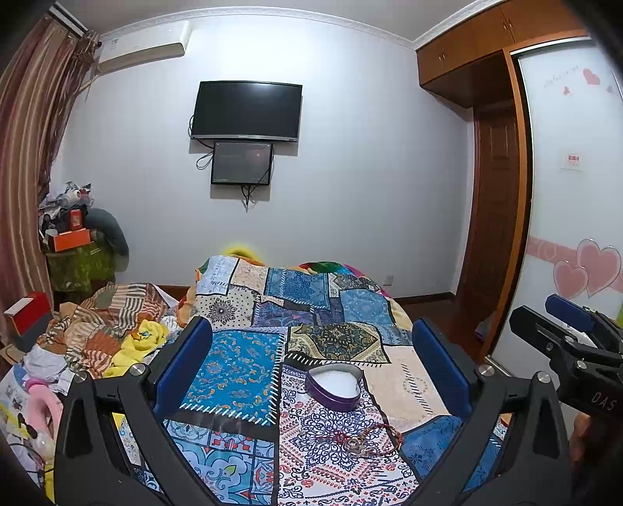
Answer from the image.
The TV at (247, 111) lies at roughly 134.2 centimeters from the camera.
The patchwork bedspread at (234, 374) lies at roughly 37.0 centimeters from the camera.
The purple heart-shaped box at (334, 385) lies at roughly 35.4 centimeters from the camera.
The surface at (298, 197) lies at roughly 163.4 centimeters from the camera.
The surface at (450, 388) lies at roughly 6.8 centimeters from the camera.
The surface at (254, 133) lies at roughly 139.1 centimeters from the camera.
